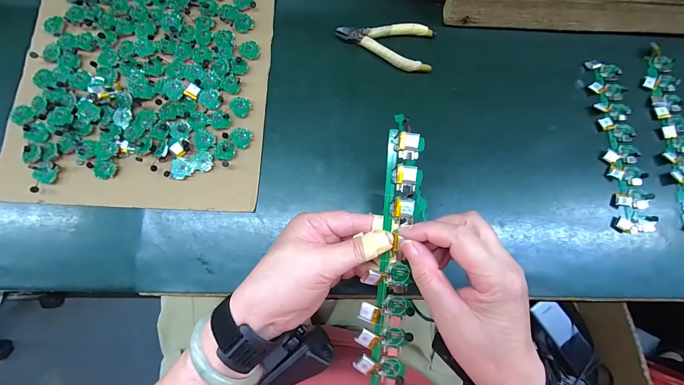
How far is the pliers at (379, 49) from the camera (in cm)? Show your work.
Edge pixels: (335, 31), (433, 35)
Actual size parallel to the image plane: about 12.7 cm
Size in the image = sqrt((433 - 335)^2 + (35 - 31)^2) = 98 px
Focal length: about 290 px
Distance = focal length * actual size / size in the image = 290 * 12.7 / 98 = 37.6 cm
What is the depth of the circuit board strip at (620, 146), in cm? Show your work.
Edge pixels: (604, 63), (636, 234)
Actual size parallel to the image plane: about 21.7 cm
Size in the image = sqrt((636 - 604)^2 + (234 - 63)^2) = 174 px
Distance = focal length * actual size / size in the image = 290 * 21.7 / 174 = 36.2 cm
